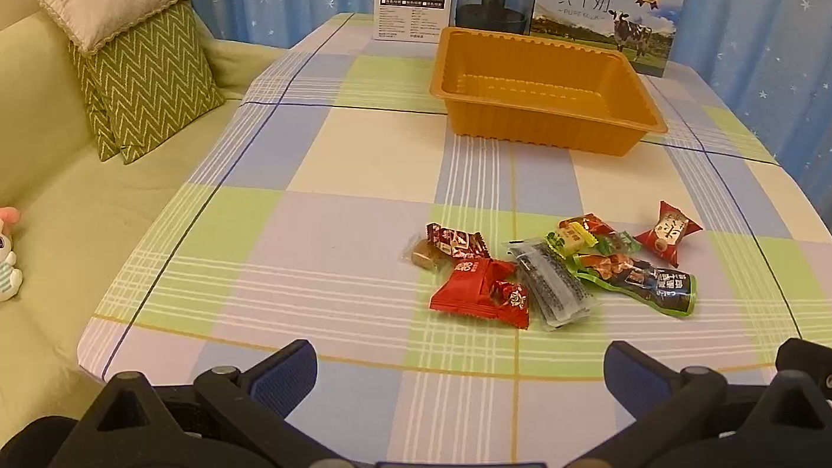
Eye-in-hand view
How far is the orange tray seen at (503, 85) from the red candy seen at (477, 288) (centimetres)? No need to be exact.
They're about 39 centimetres apart.
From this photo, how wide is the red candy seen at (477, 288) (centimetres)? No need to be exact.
About 6 centimetres, judging by the image.
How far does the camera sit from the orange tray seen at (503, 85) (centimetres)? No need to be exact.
Roughly 61 centimetres.
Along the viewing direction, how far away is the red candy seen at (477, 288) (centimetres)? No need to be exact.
It's 32 centimetres away.
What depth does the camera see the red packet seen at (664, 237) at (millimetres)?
379 millimetres or so.
